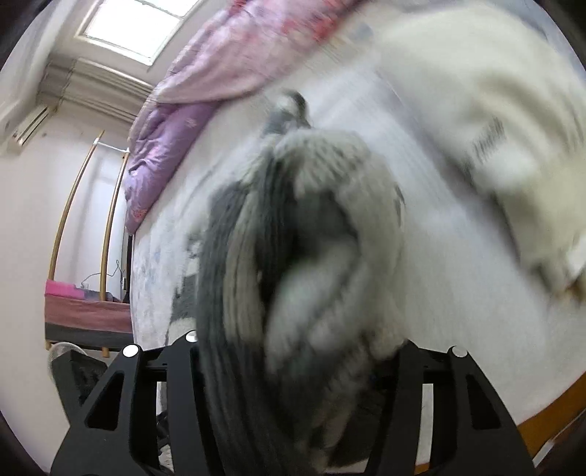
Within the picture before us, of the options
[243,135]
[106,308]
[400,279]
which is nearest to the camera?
[400,279]

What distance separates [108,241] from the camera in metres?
1.335

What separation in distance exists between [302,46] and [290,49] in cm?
2.9

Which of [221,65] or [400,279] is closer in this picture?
[400,279]

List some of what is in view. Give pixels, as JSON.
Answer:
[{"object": "fan", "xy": [59, 350]}, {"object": "grey ribbed sweater", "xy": [293, 238]}, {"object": "cream garment", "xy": [505, 121]}]

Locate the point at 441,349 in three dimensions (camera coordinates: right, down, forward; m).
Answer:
(0.142, 0.105, 0.163)

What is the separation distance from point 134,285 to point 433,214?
1059mm

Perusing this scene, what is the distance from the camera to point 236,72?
0.474 meters

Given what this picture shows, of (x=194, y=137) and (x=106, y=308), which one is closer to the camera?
(x=194, y=137)

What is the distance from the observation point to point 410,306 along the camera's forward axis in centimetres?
19.5

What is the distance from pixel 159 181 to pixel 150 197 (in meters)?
0.100

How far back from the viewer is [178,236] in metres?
0.558

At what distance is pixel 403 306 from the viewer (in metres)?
0.199

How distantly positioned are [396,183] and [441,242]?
84 millimetres

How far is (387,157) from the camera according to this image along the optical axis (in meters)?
0.243

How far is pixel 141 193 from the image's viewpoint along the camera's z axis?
758 millimetres

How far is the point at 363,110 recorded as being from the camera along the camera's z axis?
278 mm

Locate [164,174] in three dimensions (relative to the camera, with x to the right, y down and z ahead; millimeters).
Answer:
(-463, -237, 699)
